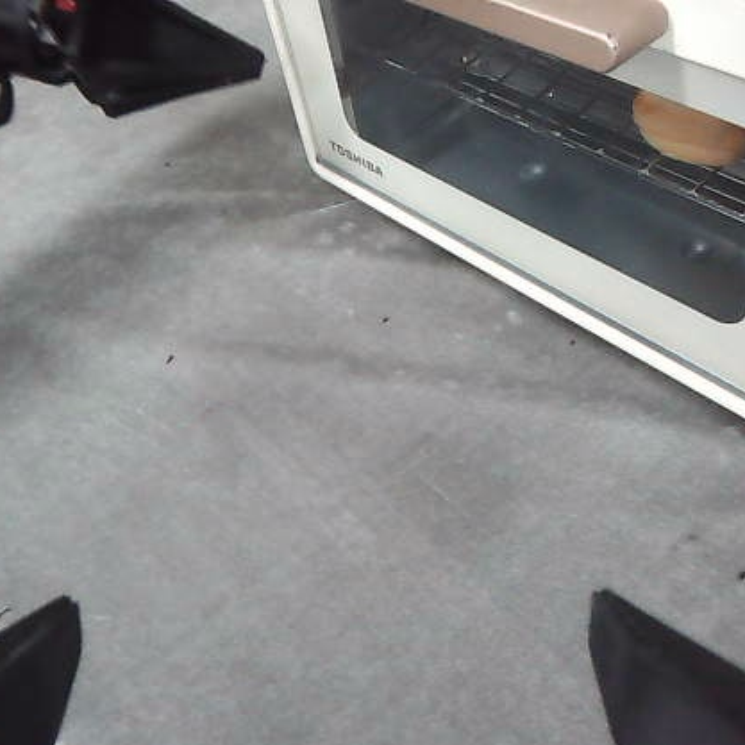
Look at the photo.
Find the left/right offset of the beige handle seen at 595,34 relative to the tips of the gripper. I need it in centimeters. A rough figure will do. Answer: 8 centimeters to the right
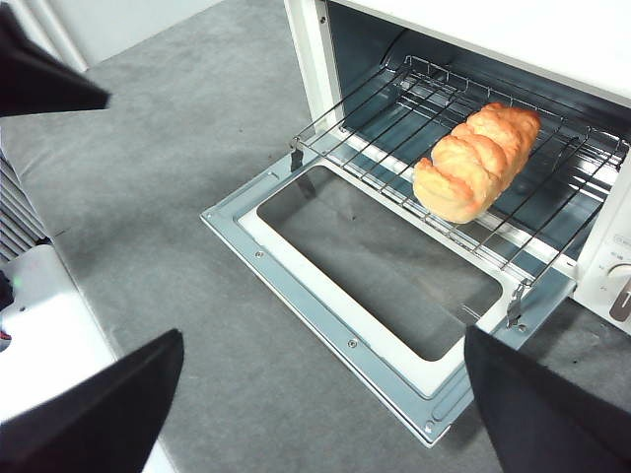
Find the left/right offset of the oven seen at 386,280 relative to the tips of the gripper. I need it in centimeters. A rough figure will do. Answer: 6 centimeters to the right
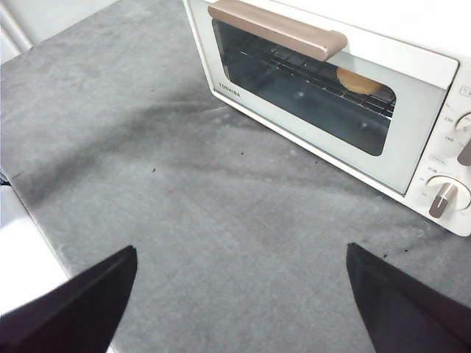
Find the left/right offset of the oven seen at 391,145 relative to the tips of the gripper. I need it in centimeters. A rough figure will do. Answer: 14 centimeters to the right
